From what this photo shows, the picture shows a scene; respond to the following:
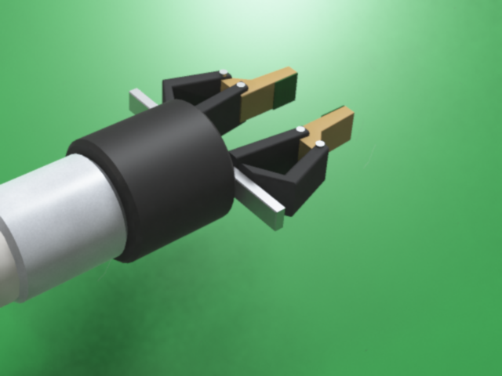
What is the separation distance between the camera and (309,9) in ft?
2.592

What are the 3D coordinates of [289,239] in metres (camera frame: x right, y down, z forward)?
(0.023, 0.031, 0.715)

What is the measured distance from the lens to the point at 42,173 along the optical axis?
555 millimetres

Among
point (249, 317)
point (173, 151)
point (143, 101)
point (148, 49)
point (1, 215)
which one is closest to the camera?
point (1, 215)

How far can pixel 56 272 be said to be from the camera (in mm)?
545

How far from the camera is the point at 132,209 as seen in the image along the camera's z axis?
556mm

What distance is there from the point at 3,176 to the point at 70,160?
0.474ft

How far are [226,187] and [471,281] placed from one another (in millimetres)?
211

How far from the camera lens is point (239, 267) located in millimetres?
701

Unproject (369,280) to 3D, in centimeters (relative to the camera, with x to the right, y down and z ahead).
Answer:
(7.1, 5.5, 71.4)

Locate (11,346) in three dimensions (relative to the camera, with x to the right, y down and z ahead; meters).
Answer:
(-0.132, 0.087, 0.655)

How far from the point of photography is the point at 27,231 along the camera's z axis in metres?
0.532

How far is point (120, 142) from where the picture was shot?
0.566 metres

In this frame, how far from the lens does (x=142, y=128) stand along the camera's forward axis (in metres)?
0.576

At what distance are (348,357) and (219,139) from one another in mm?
178

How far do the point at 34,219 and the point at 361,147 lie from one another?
0.909 feet

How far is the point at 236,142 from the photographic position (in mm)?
736

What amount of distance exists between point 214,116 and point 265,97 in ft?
0.123

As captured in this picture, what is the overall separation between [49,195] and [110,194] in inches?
1.14

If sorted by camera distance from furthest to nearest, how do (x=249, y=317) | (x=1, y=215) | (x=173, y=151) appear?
1. (x=249, y=317)
2. (x=173, y=151)
3. (x=1, y=215)

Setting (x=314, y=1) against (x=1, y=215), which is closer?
(x=1, y=215)
